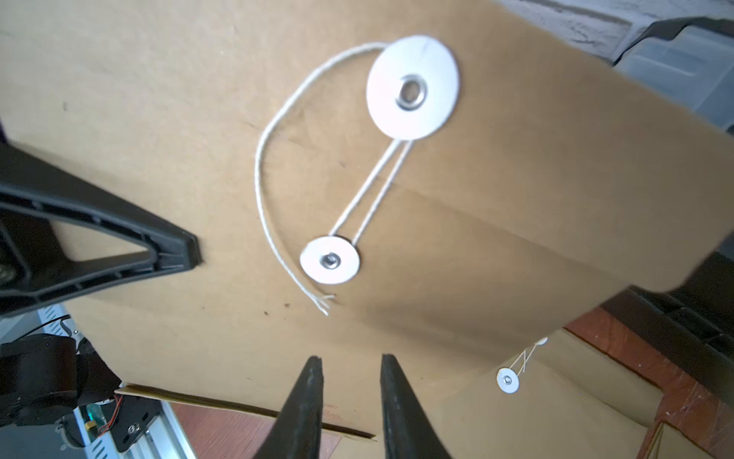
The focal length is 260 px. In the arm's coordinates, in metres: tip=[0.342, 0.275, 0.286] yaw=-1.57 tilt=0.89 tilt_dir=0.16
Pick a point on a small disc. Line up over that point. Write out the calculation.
Small disc: pixel (330, 257)
Where the gripper would land: (374, 363)
Error right in the image ≈ -0.009 m
Error up in the image ≈ 0.038 m
Image right, in the arm's axes = (cos(yaw), sin(yaw)) = (cos(-1.57), sin(-1.57)) = (0.001, -1.000)
Image up, in the arm's axes = (-sin(yaw), cos(yaw)) = (1.000, 0.001)
Move = error right · image right + error up · image up = -0.009 · (0.001, -1.000) + 0.038 · (1.000, 0.001) = (0.038, 0.009) m
Target = tip + move = (0.342, 0.275) + (0.038, 0.009) = (0.380, 0.284) m
Distance to move = √(0.038² + 0.009²) = 0.039 m
Lined up before moving (within 0.02 m)? 0.039 ≥ 0.02, so no
